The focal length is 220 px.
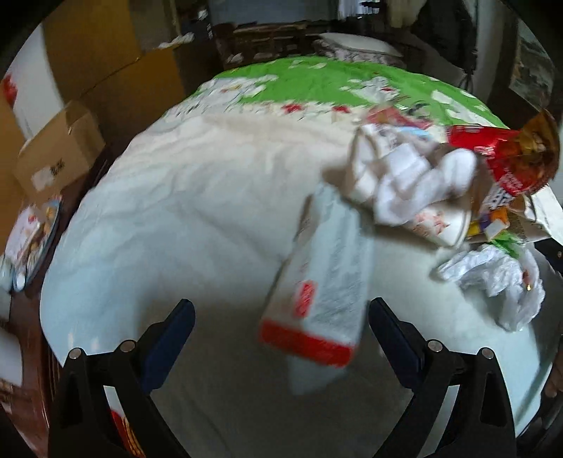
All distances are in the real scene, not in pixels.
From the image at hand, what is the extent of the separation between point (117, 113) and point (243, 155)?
754 millimetres

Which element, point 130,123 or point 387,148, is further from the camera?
point 130,123

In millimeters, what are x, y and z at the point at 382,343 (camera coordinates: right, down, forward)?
(47, 48, 86)

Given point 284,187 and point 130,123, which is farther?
point 130,123

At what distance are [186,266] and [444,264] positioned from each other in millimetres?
175

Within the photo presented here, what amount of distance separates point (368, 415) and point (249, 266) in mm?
111

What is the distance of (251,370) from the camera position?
0.098 metres

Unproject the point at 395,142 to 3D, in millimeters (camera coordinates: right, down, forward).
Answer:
(78, -68, 125)

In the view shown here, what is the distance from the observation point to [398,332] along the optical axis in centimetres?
7.5

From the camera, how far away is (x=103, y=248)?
14.6 centimetres

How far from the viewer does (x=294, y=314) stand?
0.325 ft

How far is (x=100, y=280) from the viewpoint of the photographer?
0.125 meters

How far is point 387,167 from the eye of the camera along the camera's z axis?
0.416 ft

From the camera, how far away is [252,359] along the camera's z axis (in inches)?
3.97

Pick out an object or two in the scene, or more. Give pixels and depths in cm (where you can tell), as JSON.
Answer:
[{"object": "cardboard boxes", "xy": [59, 148]}, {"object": "red band", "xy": [308, 342]}, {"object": "paper cup", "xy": [447, 225], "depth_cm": 10.9}, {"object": "crumpled plastic bag", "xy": [493, 278]}]

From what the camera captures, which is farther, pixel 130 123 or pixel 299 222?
pixel 130 123

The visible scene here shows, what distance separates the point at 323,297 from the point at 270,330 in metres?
0.031

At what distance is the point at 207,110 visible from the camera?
0.263 metres
